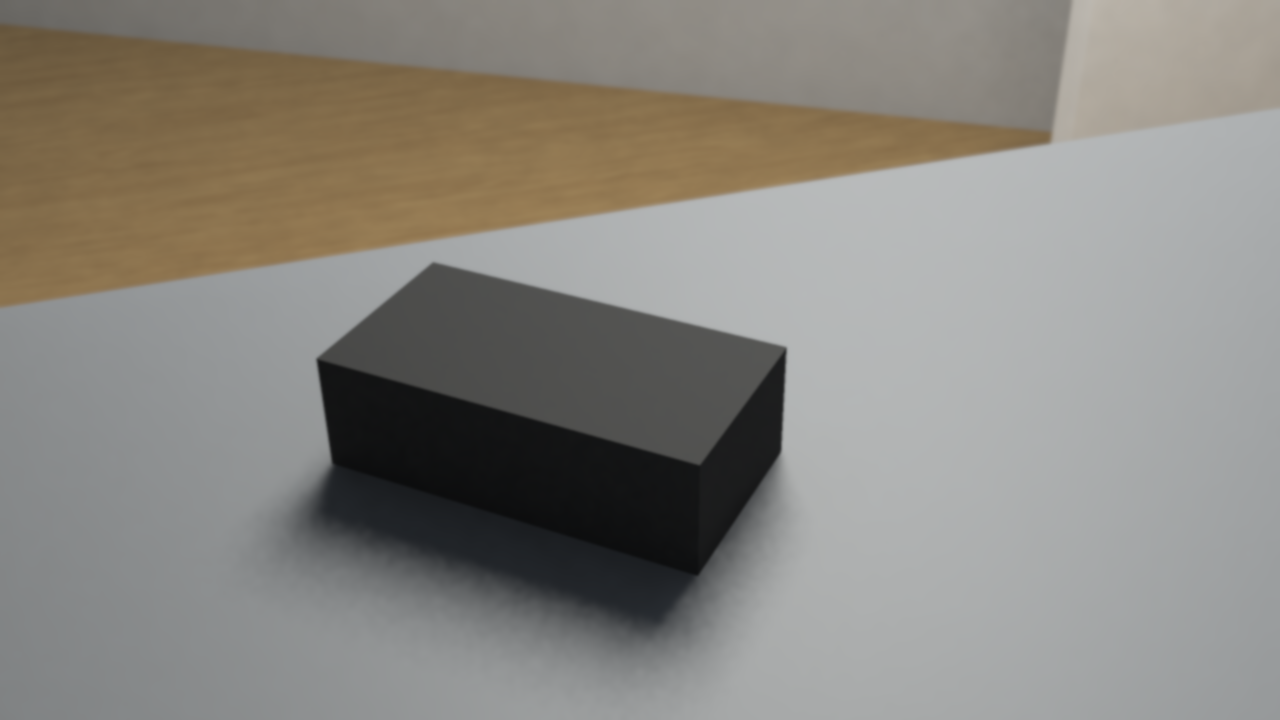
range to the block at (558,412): 24.2 centimetres
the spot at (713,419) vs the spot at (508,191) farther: the spot at (508,191)
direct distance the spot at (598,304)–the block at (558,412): 3.4 centimetres
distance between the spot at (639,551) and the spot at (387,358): 5.4 centimetres
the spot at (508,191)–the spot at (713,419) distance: 223.7 centimetres
